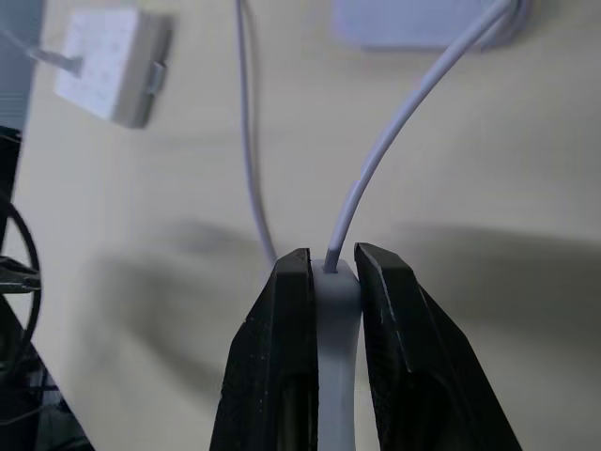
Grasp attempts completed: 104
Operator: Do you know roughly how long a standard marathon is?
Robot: About 42.2 kilometres
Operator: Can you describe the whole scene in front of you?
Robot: My two black gripper fingers are closed around a slim, pale object with a light cord coming out of its end, above a plain pale surface. A blurry white block with a cord sits toward the upper left, and part of a pale, rounded item shows at the top. Dark cables and other dark items are visible past the surface's edge on the left.
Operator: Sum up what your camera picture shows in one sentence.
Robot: A black gripper holds a narrow, pale object with a cord attached over a light-coloured surface, with a white block and another pale item in the background.
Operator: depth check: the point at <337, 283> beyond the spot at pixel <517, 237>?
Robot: Nope.
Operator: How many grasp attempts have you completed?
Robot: 104 grasp attempts
